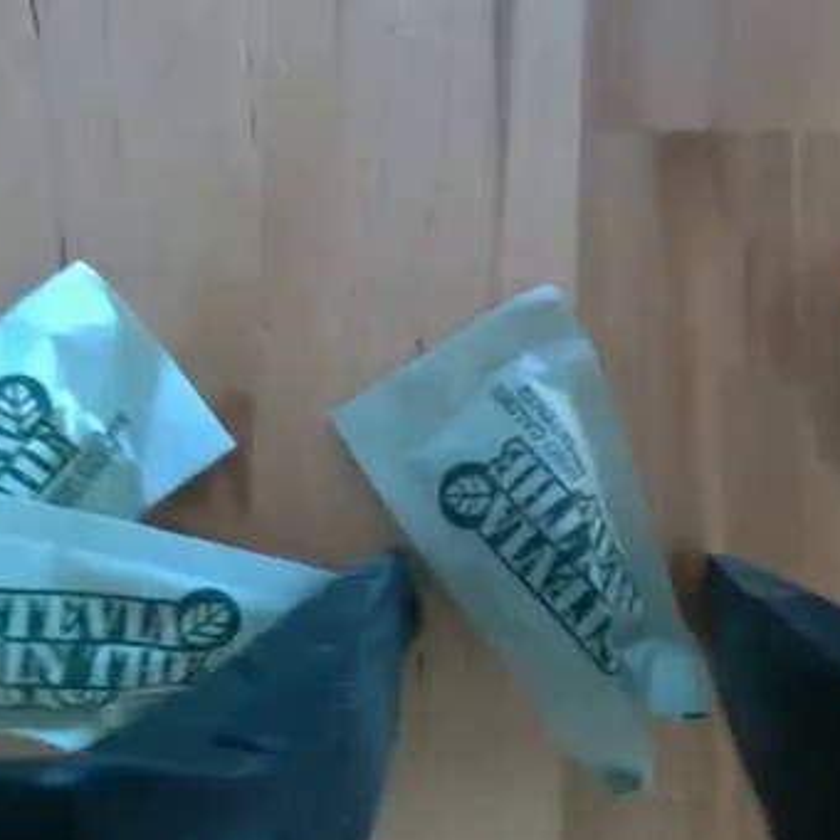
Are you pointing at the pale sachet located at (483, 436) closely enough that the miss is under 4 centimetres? Yes.
